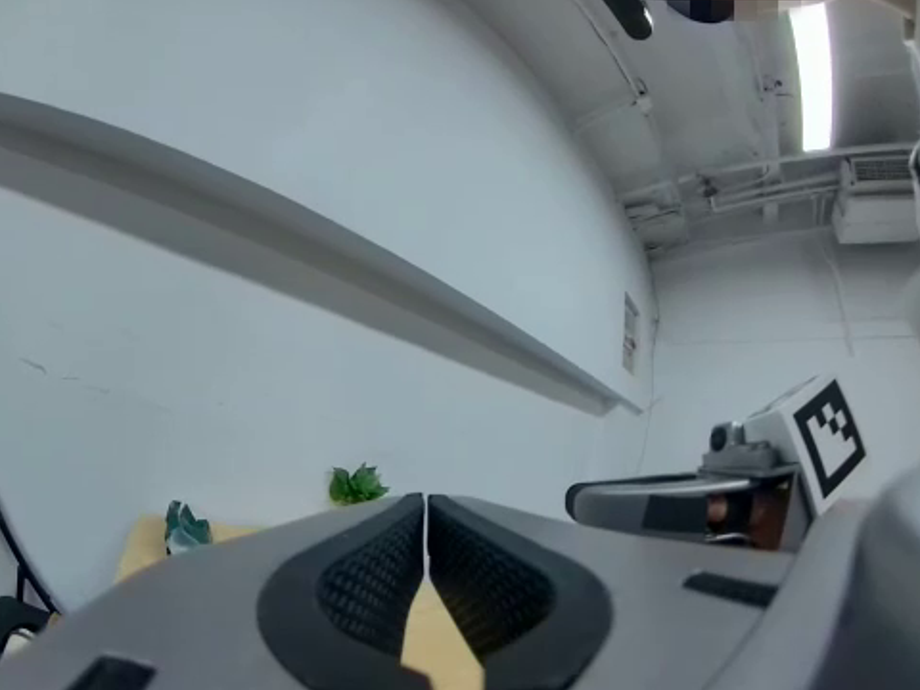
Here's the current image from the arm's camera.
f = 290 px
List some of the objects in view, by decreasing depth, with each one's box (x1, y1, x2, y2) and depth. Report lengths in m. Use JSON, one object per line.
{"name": "green potted plant", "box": [330, 464, 389, 506], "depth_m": 0.781}
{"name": "teal object", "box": [165, 500, 213, 556], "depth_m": 0.376}

